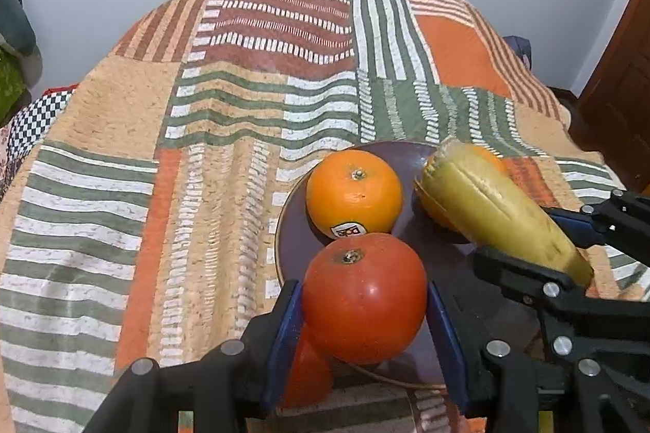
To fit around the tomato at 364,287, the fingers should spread 44 mm.
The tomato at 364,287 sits 101 mm from the camera.
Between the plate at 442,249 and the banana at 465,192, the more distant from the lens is the plate.
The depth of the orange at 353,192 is 186 mm.
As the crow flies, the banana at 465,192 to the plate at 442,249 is 87 mm.
